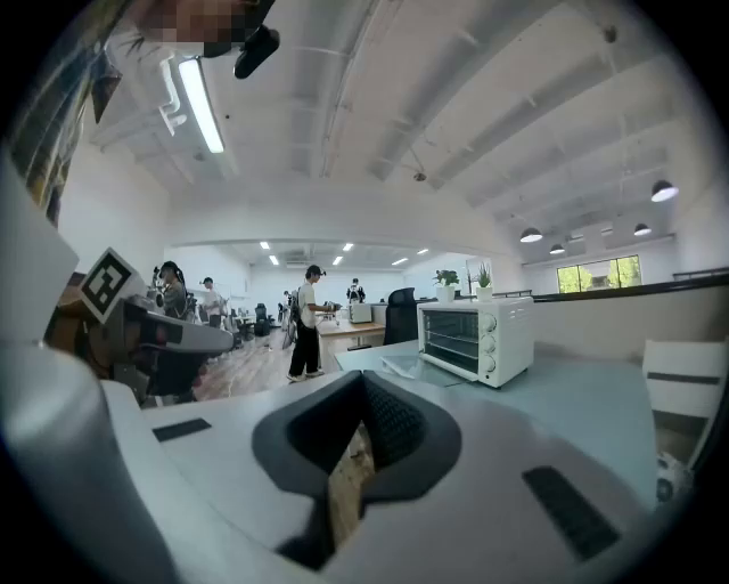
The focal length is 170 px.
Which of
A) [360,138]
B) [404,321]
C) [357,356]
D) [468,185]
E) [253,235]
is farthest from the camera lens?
[468,185]

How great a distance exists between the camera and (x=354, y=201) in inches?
120.66

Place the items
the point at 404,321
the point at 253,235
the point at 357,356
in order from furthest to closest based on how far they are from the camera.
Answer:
the point at 253,235 → the point at 404,321 → the point at 357,356

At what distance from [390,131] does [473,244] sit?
3265 millimetres

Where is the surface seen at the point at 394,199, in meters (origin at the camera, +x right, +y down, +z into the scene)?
(0.592, -1.869, 3.315)

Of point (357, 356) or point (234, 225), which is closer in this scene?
point (357, 356)

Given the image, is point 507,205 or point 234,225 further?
point 507,205

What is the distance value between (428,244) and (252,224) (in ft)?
11.170

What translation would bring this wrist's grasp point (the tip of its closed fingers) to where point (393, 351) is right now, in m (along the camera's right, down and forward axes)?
(0.162, 0.301, 0.829)

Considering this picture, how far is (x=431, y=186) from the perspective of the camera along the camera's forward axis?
3378mm

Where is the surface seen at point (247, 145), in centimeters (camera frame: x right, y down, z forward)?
(-179.9, -218.4, 184.8)

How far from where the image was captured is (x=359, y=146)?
230.3 centimetres

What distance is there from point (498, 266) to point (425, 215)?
2.740m

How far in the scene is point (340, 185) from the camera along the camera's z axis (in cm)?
299.2

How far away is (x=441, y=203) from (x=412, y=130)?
202.8 cm

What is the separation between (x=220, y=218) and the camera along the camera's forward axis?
230.7 centimetres

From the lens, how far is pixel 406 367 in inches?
27.37

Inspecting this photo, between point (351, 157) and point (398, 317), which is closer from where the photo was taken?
point (398, 317)

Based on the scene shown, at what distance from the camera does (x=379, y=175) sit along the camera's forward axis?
9.960ft

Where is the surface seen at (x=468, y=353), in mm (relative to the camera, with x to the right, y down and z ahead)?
(366, 228, 542)

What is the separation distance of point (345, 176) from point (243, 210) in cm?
197.1

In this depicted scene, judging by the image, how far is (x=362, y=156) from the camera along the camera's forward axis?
2.538 metres

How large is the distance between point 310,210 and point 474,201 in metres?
3.860

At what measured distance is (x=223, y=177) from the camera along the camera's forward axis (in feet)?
7.433

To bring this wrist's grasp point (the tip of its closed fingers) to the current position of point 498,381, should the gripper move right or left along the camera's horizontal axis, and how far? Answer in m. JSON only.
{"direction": "right", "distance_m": 0.379}

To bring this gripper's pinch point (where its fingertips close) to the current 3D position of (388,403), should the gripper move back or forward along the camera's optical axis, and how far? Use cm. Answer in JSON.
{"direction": "back", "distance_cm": 2.7}

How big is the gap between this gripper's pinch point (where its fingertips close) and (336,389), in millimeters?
24
